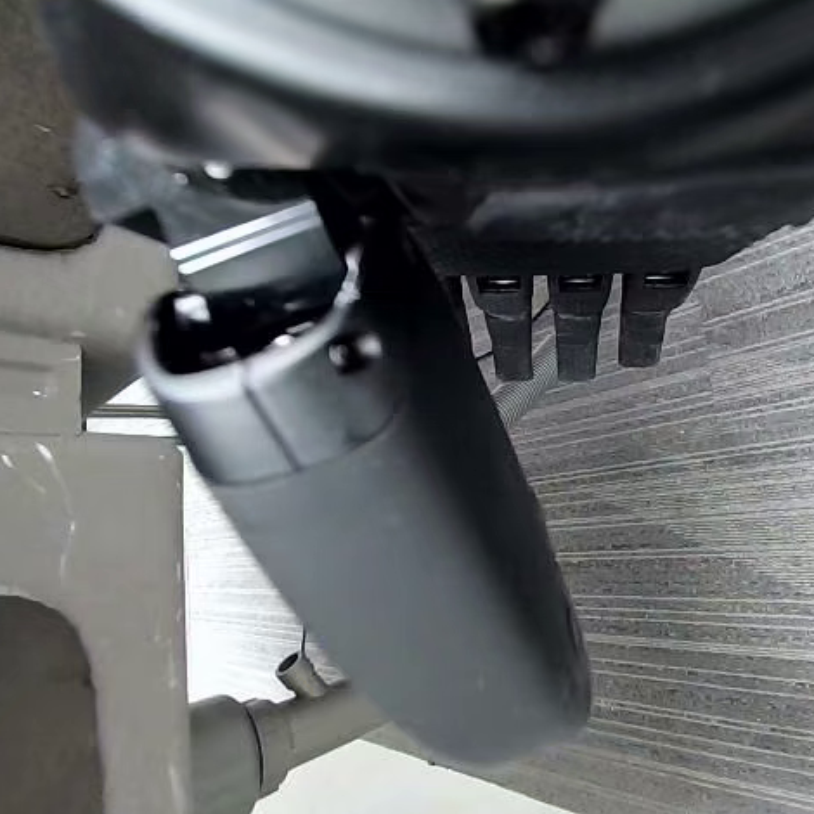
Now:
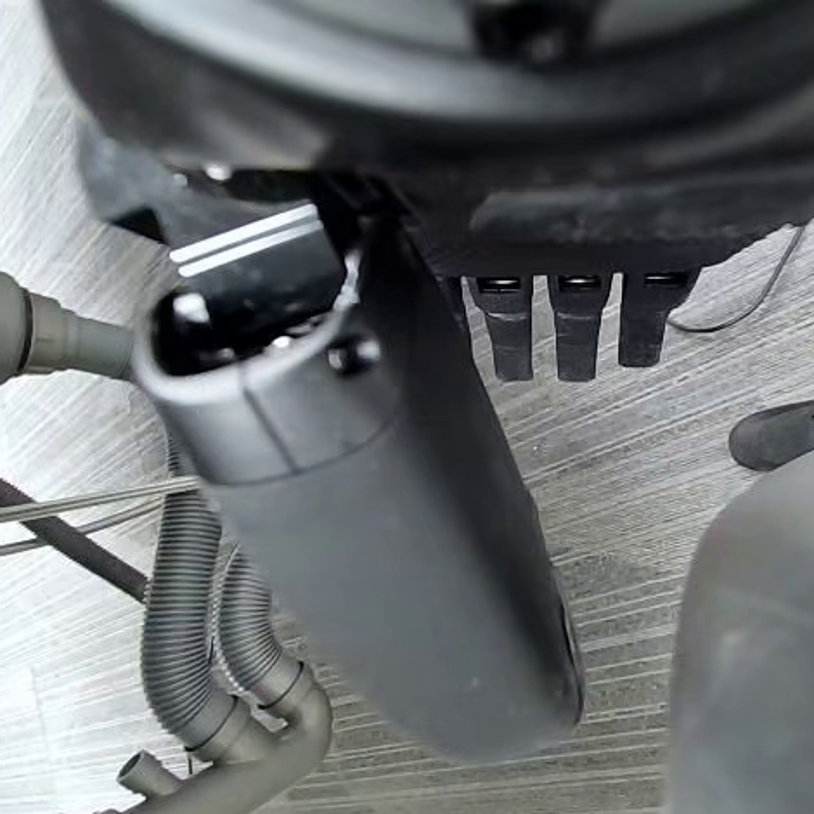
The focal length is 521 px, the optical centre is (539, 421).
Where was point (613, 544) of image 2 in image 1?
[754, 550]
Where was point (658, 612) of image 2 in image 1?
[791, 633]
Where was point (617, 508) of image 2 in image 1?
[766, 513]
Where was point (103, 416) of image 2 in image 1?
hidden
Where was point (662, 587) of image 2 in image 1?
[801, 609]
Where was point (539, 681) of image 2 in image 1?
on the gripper
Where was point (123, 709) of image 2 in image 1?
[256, 582]
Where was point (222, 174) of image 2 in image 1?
on the gripper
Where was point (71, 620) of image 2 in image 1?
hidden
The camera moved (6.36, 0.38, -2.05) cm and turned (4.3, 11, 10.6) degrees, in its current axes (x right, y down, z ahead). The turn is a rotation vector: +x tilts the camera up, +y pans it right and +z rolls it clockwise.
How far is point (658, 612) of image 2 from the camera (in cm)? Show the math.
Same point in image 1: (791, 633)
Lens distortion: small
Corrected for the turn = (791, 633) rotated by (-4.3, -11, -10.6) degrees = (718, 622)
Shift in x = 718 - 658 = 60 px
Pixels from centre = 718 - 539 = 179 px
Depth = (focal length · move right - pixels from centre · move ahead) / shift = (521 · 6.36 - 179 · (-2.05)) / 60 = (3313.56 - (-366.95)) / 60 = 3680.51 / 60 = 61.3 cm
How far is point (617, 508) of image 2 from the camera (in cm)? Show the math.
Same point in image 1: (766, 513)
Lens distortion: small
Corrected for the turn = (766, 513) rotated by (-4.3, -11, -10.6) degrees = (673, 514)
Shift in x = 673 - 617 = 56 px
Pixels from centre = 673 - 539 = 134 px
Depth = (focal length · move right - pixels from centre · move ahead) / shift = (521 · 6.36 - 134 · (-2.05)) / 56 = (3313.56 - (-274.7)) / 56 = 3588.26 / 56 = 64.1 cm
